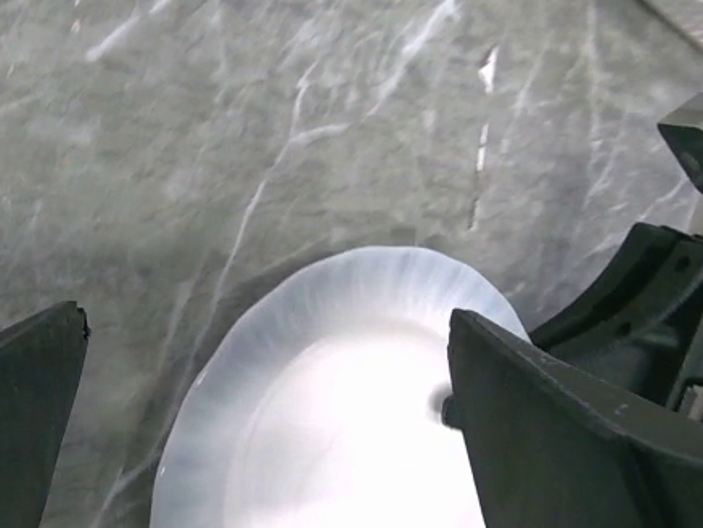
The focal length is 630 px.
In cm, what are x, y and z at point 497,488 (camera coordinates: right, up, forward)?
(2.6, -4.0, 11.7)

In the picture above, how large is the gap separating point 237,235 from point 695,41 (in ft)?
1.142

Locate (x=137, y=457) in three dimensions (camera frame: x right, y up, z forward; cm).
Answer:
(-7.7, -7.0, 22.2)

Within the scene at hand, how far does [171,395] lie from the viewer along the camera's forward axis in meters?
0.229

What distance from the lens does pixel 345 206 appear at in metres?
0.272

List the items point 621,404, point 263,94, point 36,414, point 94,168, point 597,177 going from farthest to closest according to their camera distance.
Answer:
point 597,177 → point 263,94 → point 94,168 → point 36,414 → point 621,404

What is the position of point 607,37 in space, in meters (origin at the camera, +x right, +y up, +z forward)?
(0.149, 0.133, 0.380)

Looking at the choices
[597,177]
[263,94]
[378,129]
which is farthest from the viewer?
[597,177]

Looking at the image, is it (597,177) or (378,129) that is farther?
(597,177)

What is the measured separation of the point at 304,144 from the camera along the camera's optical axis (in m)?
0.257

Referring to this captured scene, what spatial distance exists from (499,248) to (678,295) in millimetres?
100

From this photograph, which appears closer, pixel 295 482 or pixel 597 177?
pixel 295 482

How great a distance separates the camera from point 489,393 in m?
0.120

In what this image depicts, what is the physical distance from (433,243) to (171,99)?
5.58 inches

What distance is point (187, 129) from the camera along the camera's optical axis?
0.226 m

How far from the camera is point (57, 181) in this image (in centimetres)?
19.9

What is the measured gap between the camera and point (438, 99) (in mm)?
301

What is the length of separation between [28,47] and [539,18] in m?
0.261

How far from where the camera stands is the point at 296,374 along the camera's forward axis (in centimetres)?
23.6

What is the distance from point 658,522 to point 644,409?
2.7 centimetres

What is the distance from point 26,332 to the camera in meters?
0.116

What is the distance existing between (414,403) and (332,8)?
170mm

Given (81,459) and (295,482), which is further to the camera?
(295,482)
